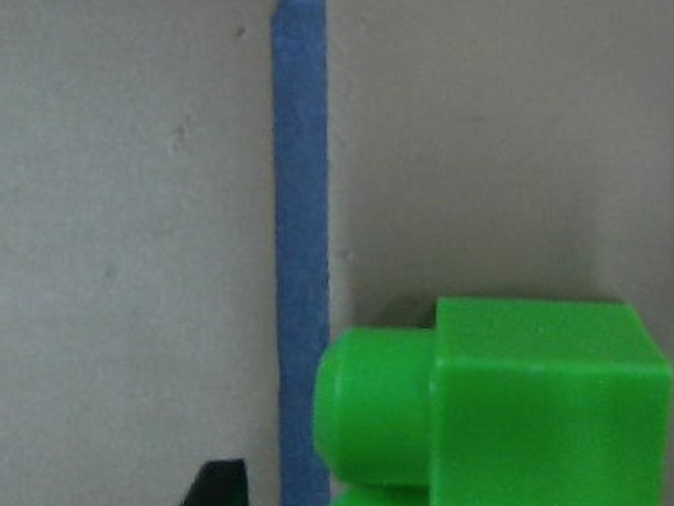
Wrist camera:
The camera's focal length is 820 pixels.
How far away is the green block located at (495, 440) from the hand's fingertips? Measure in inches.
Close to 1.4 inches.

